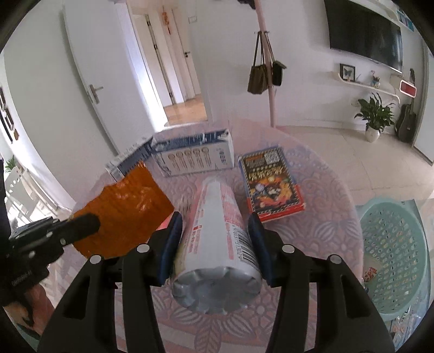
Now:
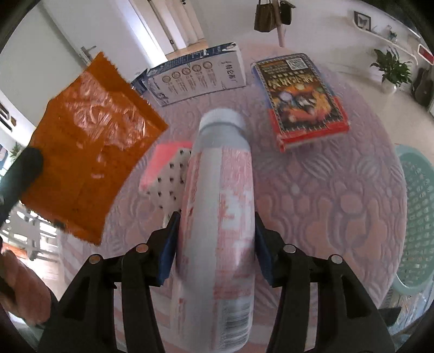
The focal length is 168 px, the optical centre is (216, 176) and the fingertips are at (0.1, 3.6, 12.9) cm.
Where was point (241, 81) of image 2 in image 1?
[230, 164]
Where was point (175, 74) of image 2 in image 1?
[178, 153]
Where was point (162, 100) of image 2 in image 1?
[165, 172]
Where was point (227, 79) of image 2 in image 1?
[219, 162]
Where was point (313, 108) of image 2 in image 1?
[278, 196]
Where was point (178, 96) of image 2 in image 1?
[179, 171]
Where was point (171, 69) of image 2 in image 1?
[176, 149]
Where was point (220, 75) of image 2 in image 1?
[214, 158]
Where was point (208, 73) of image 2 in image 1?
[205, 156]
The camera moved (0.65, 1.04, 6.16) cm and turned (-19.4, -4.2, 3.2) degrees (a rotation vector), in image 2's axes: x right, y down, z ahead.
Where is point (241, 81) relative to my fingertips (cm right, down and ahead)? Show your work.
Same point in image 1: (230, 164)
Lens distortion: too large to triangulate
Depth: about 18.7 cm
Right of the camera: about 3.1 cm
Down from the camera: about -12.1 cm
Offset = (right, down, depth) - fingertips = (3.1, -12.1, 18.7) - (0.1, 3.6, 12.9) = (3.0, -15.7, 5.8) cm
Between the fingers? no
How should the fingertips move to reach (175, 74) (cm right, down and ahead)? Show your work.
Same point in image 1: (178, 153)
Lens distortion: too large to triangulate
Depth: about 17.8 cm
Right of the camera: about -5.2 cm
Down from the camera: about -12.9 cm
Offset = (right, down, depth) - fingertips = (-5.2, -12.9, 17.8) - (0.1, 3.6, 12.9) = (-5.3, -16.5, 4.9) cm
Between the fingers? no
